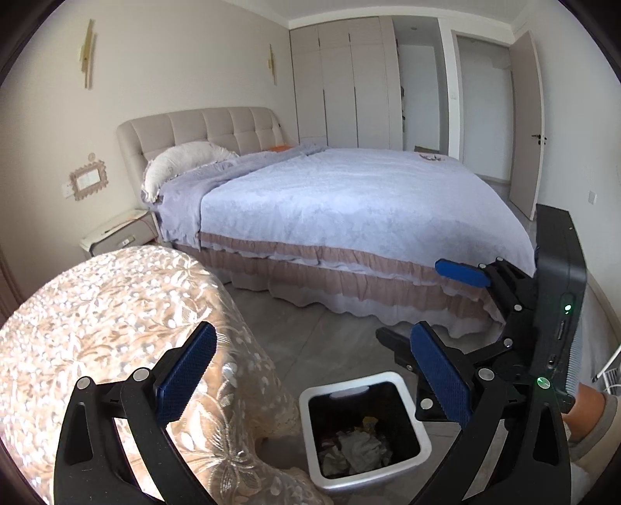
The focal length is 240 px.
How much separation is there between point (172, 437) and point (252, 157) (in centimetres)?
184.4

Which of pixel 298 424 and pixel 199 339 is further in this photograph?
pixel 298 424

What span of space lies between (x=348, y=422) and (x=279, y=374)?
1.054 ft

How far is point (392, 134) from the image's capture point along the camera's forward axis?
8.736ft

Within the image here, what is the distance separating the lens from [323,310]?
3.284 ft

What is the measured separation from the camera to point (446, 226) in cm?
60.5

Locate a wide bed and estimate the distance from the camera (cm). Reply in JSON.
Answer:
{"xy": [348, 195], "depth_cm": 75.8}

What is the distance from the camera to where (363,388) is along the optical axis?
421 mm

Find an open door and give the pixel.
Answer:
[528,124]

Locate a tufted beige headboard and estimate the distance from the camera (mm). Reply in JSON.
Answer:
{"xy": [202, 131], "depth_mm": 1598}

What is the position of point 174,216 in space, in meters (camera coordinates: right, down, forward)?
(-0.726, -0.229, 1.093)

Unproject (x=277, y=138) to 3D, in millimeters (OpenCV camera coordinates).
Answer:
(-398, -1397, 2489)

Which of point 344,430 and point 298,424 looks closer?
point 298,424

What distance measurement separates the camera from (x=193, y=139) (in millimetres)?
1535

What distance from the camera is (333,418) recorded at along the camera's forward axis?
47.5 centimetres

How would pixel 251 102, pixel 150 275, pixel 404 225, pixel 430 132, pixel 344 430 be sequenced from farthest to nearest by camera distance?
1. pixel 430 132
2. pixel 251 102
3. pixel 404 225
4. pixel 344 430
5. pixel 150 275

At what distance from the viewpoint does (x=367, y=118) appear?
2.683 metres

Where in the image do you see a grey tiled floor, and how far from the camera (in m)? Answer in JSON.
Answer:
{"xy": [311, 335], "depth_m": 0.897}

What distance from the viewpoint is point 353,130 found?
2846 mm

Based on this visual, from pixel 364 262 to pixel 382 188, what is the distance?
0.900 ft

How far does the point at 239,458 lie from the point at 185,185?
4.222 ft

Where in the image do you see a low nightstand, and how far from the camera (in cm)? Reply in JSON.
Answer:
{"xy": [120, 232], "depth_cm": 97.6}

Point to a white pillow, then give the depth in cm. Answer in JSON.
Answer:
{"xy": [183, 159], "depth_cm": 131.3}
